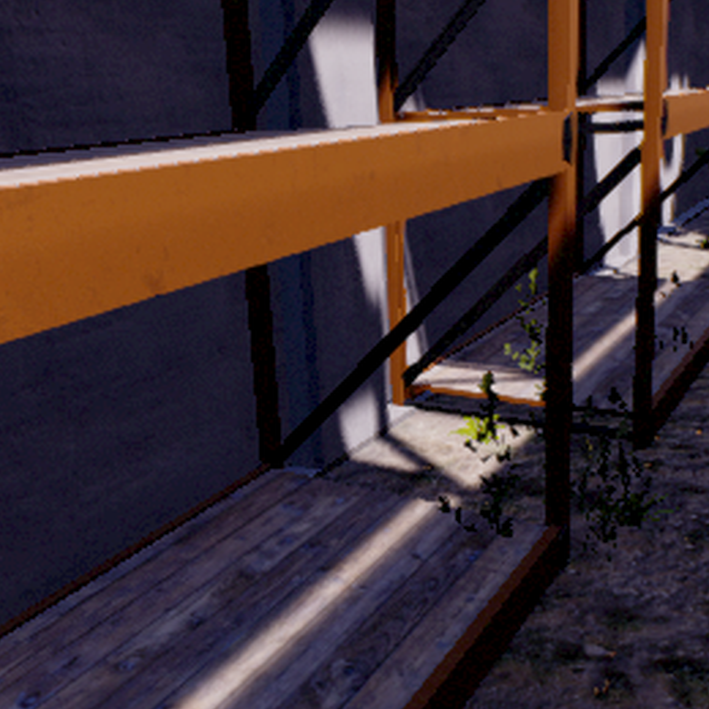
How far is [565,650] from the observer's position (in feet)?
12.8

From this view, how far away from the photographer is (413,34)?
666 centimetres

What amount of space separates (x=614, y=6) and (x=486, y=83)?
4.20 metres

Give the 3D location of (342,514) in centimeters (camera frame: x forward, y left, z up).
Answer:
(474, 8, -86)

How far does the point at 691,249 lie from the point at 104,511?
35.0 ft

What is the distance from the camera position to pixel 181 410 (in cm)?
479

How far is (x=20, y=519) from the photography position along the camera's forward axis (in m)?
3.90

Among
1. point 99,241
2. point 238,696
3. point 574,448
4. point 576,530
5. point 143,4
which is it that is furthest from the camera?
point 574,448

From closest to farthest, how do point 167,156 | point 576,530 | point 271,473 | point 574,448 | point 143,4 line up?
point 167,156
point 143,4
point 576,530
point 271,473
point 574,448

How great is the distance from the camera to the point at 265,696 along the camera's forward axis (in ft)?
10.8

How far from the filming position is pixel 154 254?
5.80 feet

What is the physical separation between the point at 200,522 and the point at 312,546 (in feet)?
2.29

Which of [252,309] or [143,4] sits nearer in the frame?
[143,4]

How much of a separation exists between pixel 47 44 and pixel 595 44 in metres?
8.33

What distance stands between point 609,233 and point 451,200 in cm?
948

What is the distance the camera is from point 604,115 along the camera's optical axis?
11.2 meters

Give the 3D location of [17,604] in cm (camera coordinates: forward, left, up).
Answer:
(393, 157, -115)

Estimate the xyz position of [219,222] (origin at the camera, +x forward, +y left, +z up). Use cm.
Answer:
(194, 31, 30)

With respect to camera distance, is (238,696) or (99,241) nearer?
(99,241)

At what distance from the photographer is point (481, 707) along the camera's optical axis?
355cm

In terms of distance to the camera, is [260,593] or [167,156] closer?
[167,156]

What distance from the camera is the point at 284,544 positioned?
444cm

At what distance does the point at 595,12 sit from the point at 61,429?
882 cm
